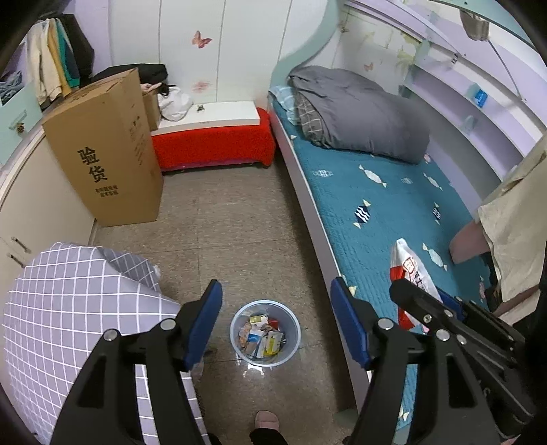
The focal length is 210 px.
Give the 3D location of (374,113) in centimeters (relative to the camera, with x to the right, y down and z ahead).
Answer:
(51.6, -59.7, 88.4)

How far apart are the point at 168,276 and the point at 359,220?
37.01 inches

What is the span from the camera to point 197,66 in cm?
99.9

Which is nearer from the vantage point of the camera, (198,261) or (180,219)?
(198,261)

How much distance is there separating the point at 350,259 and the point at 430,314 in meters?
0.630

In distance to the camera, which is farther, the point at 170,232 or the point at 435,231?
the point at 170,232

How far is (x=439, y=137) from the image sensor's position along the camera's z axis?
114.5 centimetres

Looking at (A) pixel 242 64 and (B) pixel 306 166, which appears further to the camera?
(A) pixel 242 64

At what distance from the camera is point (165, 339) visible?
64mm

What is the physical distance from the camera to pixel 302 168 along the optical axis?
0.933 m

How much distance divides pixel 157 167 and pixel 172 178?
19.3 centimetres

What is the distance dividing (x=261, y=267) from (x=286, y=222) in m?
0.327

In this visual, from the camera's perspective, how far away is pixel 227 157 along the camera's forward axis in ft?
4.268

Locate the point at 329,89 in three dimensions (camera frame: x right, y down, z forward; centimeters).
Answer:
(30.2, -77.9, 95.7)

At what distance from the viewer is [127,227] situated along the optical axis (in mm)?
1064

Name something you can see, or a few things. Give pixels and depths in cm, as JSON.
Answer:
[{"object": "bed", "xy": [376, 205], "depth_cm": 84.5}, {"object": "floor", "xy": [232, 232], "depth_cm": 116.1}, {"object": "tall cardboard box", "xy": [102, 150], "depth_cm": 64.4}, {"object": "folded grey quilt", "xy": [359, 112], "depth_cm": 87.8}]

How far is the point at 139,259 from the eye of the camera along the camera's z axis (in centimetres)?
46.9

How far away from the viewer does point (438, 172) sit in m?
1.147
